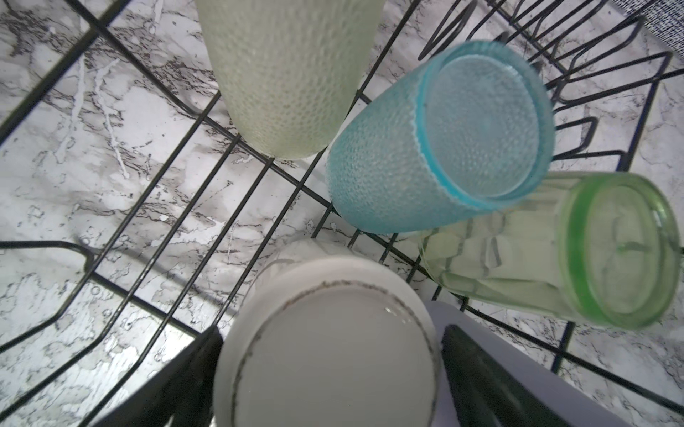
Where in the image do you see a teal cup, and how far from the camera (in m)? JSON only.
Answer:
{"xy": [426, 148], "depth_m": 0.075}

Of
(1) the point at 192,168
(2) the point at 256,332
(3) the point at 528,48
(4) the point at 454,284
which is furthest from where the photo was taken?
(3) the point at 528,48

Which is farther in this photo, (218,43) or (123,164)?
(123,164)

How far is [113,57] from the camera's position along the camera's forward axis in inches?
6.60

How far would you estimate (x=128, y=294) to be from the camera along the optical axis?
0.459 feet

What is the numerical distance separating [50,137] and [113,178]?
0.045 meters

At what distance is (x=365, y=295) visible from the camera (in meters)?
0.081

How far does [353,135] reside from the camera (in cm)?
11.8

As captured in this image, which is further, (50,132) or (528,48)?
(528,48)

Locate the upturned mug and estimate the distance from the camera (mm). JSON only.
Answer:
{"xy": [325, 369], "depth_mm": 77}

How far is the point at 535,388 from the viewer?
0.093 metres

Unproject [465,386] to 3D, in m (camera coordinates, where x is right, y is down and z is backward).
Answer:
(0.045, 0.058, -0.081)

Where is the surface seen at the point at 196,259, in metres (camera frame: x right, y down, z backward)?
(-0.097, 0.036, -0.171)

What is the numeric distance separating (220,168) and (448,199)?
6.23 inches

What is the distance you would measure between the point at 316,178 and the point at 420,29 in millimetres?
166

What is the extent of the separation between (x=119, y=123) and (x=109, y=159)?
0.081 feet

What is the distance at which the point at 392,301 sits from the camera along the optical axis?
83mm

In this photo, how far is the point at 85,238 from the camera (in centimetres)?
15.8

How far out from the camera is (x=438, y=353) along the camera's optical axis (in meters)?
0.089

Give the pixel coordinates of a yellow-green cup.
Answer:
[289,74]

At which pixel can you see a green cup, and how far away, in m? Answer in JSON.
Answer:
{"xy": [555, 251], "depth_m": 0.095}
